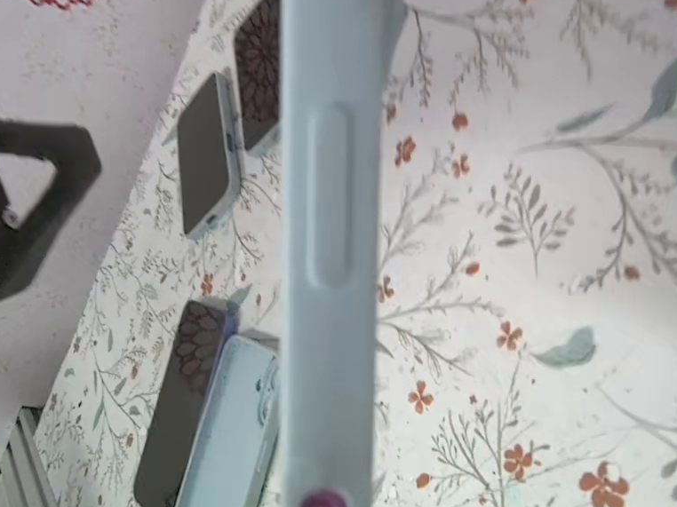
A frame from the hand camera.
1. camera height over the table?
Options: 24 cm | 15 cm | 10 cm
24 cm
